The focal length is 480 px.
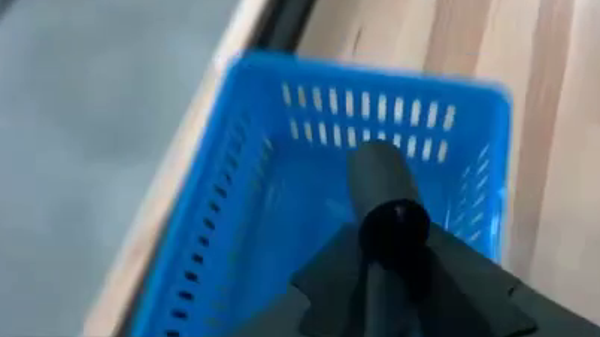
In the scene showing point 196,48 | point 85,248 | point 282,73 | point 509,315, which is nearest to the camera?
point 509,315

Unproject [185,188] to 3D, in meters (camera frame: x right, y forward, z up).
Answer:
(-0.042, 0.185, -0.007)

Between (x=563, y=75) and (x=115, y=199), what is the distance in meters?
1.186

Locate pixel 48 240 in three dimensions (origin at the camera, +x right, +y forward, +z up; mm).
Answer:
(-611, 1248, -176)

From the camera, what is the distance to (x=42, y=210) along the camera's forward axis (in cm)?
128.3

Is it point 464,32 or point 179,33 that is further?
point 179,33

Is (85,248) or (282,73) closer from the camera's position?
(282,73)

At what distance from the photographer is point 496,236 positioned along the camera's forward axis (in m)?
0.156

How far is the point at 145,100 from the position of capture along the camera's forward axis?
1.355m

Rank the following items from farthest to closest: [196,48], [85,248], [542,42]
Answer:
1. [196,48]
2. [85,248]
3. [542,42]

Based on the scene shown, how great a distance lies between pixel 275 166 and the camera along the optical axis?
9.24 inches

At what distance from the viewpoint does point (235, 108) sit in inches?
7.96

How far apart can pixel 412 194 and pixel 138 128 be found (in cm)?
131.6

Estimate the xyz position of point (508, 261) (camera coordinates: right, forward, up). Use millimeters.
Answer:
(93, 207, -41)

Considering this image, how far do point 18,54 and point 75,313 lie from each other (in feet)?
2.678

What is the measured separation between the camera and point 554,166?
219mm

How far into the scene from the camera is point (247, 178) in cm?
21.8

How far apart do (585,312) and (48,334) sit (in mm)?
1224

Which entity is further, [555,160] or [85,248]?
[85,248]

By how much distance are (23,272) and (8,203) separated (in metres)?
0.197

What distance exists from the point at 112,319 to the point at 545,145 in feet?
0.701

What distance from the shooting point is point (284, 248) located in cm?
22.6

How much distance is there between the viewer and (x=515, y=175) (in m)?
0.221
